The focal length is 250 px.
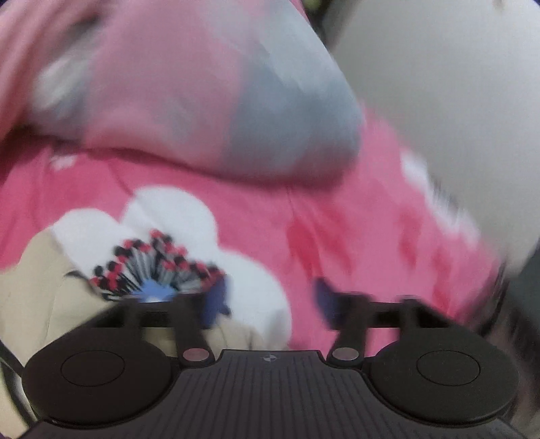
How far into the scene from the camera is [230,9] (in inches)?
6.07

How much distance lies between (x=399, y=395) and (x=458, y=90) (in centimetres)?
125.0

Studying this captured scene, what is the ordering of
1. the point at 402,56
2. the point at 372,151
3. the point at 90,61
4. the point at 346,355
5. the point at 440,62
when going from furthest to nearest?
the point at 402,56 > the point at 440,62 > the point at 372,151 > the point at 90,61 > the point at 346,355

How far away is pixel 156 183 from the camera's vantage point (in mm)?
222

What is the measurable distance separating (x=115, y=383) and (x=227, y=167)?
0.215 metres

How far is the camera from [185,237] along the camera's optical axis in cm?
20.0

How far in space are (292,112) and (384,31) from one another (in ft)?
4.115

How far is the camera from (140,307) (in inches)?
3.24

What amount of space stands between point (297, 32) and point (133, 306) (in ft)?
0.761

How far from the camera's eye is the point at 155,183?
0.726 ft

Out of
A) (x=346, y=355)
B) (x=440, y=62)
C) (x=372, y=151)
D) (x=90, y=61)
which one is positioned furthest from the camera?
(x=440, y=62)

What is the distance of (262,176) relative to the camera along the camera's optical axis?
0.811 feet

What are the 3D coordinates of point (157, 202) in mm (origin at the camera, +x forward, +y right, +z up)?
(211, -104, 17)

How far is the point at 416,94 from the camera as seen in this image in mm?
966

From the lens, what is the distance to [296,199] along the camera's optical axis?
24.8 centimetres

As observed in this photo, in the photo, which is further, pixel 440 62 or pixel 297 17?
pixel 440 62

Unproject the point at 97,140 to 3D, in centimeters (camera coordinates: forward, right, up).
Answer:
(20.8, -18.4, 8.4)

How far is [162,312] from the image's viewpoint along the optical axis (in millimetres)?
83

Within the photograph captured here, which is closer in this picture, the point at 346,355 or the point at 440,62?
the point at 346,355

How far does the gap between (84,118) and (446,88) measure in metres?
1.274

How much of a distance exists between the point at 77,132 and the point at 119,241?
136 mm

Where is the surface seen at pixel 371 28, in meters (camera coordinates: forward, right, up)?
(0.965, 0.525, 1.019)

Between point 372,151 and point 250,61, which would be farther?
point 372,151
